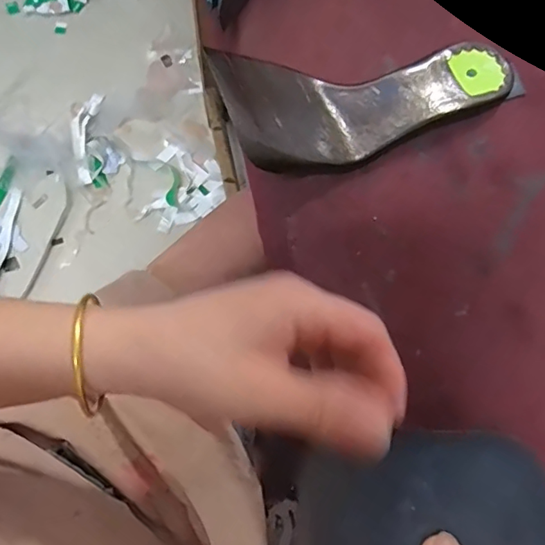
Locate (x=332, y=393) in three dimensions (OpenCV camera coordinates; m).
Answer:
(0.023, 0.046, 0.195)

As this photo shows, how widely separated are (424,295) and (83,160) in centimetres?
89.1

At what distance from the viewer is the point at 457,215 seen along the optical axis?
378mm

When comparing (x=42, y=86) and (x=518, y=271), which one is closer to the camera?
(x=518, y=271)

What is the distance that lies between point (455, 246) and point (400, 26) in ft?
0.621

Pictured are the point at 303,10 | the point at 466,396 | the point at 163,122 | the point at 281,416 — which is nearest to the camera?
the point at 281,416

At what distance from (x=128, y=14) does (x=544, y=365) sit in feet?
3.921

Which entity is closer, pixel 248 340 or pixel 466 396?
pixel 248 340

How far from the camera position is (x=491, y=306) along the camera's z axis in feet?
1.193

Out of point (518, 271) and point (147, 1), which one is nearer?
point (518, 271)

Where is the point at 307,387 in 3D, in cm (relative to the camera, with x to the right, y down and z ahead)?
(1.4, 4.5, 19.8)

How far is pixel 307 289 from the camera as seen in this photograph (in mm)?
222

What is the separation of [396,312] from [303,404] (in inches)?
7.10

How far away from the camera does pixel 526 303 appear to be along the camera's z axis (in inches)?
14.34

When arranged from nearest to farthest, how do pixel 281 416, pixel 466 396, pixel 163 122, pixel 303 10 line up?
pixel 281 416 < pixel 466 396 < pixel 303 10 < pixel 163 122

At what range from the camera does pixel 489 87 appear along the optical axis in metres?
0.380

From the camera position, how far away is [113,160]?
3.587 ft

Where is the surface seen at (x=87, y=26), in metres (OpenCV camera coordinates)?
(-0.425, -0.567, 1.178)

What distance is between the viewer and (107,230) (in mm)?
1070

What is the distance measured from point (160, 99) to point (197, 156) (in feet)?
0.492

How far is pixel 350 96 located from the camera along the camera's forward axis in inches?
14.87

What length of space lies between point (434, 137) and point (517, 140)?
0.065 m

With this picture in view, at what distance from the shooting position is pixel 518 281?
1.210 ft
